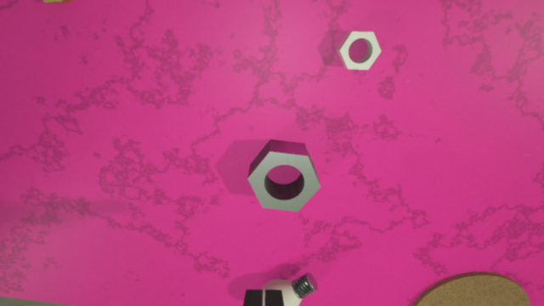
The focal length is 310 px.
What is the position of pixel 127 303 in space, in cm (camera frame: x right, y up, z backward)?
(-12.0, -12.4, -25.6)

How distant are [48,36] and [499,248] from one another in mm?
329

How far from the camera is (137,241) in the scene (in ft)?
0.757

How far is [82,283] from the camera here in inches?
9.75

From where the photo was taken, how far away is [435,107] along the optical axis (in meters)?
0.188

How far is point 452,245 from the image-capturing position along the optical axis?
0.750 ft

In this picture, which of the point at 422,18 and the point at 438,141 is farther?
the point at 438,141

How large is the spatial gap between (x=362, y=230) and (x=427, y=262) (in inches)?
2.34

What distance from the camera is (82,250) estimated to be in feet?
0.769

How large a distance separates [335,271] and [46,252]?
0.725 feet

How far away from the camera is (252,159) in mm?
203

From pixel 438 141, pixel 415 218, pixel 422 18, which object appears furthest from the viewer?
pixel 415 218

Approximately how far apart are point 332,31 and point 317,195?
0.105 m

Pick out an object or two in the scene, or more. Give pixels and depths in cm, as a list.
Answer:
- bulb [292, 288]: 22.3 cm
- nut [286, 191]: 20.0 cm

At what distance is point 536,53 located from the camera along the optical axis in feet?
0.574

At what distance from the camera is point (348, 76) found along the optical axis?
181 millimetres

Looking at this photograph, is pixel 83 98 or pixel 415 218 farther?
pixel 415 218

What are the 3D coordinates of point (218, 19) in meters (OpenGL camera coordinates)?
(-0.030, 0.073, -0.170)
